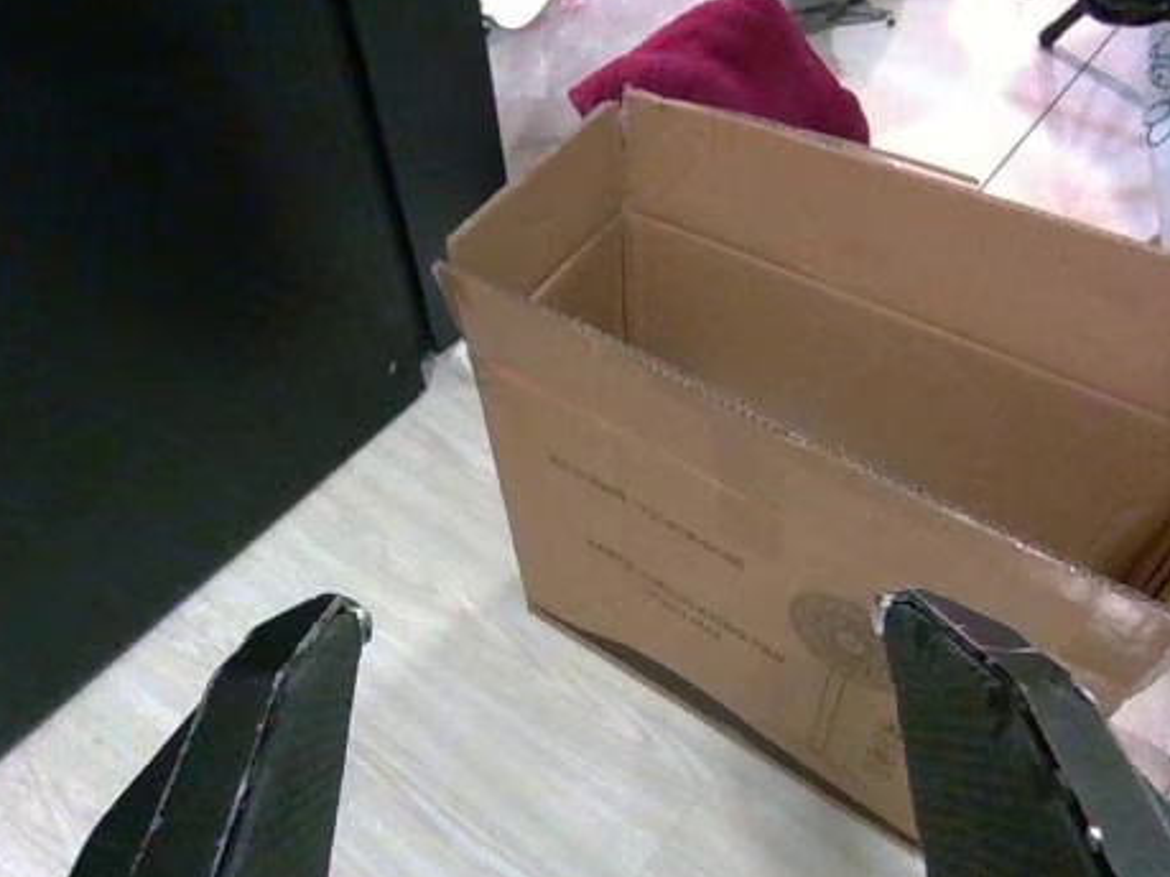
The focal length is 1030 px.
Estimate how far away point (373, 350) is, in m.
0.965
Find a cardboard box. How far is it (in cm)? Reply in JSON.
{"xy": [870, 472], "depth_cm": 46.2}
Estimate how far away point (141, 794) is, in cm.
7.7
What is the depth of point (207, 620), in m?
0.901
